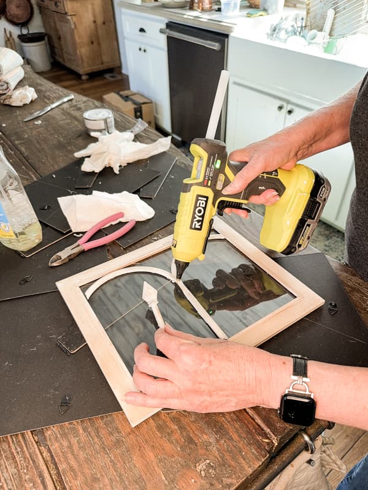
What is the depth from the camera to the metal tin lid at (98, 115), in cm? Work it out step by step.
Opposite edges: (82, 115), (113, 113)
Actual size across the line of sight ~ 11.0 cm
Apparent size = sqrt((113 - 82)**2 + (115 - 113)**2) = 31 px
Focal length ~ 350 px
Depth = focal length * actual size / apparent size = 350 * 11.0 / 31 = 124.2 cm
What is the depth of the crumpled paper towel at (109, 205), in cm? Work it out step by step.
Opposite edges: (66, 220), (149, 205)
Actual size across the line of sight ~ 22.5 cm
Apparent size = sqrt((149 - 66)**2 + (220 - 205)**2) = 84 px
Depth = focal length * actual size / apparent size = 350 * 22.5 / 84 = 93.8 cm
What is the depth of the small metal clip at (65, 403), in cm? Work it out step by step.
Opposite edges: (68, 394), (61, 414)
Actual size across the line of sight ~ 3.4 cm
Apparent size = sqrt((68 - 61)**2 + (414 - 394)**2) = 21 px
Depth = focal length * actual size / apparent size = 350 * 3.4 / 21 = 56.7 cm
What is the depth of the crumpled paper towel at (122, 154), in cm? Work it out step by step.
Opposite edges: (74, 156), (170, 137)
Actual size across the line of sight ~ 32.0 cm
Apparent size = sqrt((170 - 74)**2 + (156 - 137)**2) = 98 px
Depth = focal length * actual size / apparent size = 350 * 32.0 / 98 = 114.3 cm
